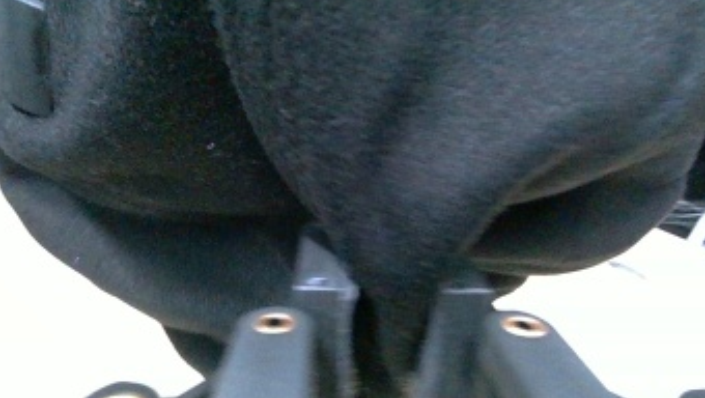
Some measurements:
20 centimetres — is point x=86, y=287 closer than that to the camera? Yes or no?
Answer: No
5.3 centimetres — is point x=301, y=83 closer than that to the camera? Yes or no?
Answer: No
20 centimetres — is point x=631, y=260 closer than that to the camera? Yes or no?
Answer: No
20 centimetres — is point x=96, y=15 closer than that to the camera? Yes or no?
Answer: Yes
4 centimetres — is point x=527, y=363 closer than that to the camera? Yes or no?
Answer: No
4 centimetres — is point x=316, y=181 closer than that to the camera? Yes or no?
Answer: No
